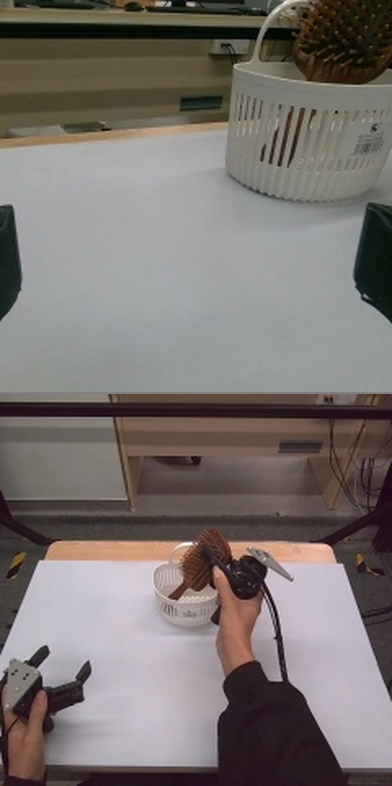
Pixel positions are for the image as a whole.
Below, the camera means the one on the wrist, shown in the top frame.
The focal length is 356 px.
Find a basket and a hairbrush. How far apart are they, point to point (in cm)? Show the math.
Basket: at (317, 129), depth: about 27.1 cm
Hairbrush: at (357, 36), depth: about 29.4 cm
Offset in the image plane: about 9.4 cm
Depth offset = 29.4 - 27.1 = 2.3 cm
Distance = sqrt(offset in the image plane^2 + depth offset^2) = sqrt(9.4^2 + 2.3^2) = 9.7 cm
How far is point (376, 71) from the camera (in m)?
0.30
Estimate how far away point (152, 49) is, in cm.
141.2
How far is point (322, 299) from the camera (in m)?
0.20
